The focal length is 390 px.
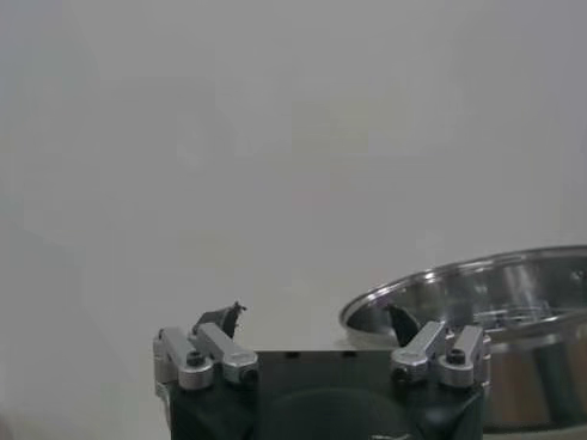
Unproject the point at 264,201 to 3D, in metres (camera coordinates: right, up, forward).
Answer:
(-0.049, 0.032, 0.675)

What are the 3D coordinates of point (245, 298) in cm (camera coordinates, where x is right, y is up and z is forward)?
(-8.3, -13.6, 68.6)

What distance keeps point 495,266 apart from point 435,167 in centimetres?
23.8

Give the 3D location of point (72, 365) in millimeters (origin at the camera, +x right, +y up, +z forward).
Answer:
(-385, -253, 679)

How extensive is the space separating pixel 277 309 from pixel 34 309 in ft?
1.366

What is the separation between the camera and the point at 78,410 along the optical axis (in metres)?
0.686

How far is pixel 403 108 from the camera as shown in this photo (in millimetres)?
677

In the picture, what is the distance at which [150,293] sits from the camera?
67.7cm

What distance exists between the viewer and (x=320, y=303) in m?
0.693

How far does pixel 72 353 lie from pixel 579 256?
0.765 m

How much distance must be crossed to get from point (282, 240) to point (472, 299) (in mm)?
312

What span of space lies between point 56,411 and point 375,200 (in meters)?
0.672

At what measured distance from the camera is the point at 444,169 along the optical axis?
0.688 metres

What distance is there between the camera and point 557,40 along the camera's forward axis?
2.269 ft

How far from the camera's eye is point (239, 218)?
2.215 ft

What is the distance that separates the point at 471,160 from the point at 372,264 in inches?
9.96

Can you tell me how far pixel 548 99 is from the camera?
27.37 inches

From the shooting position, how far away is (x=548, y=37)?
2.262 ft
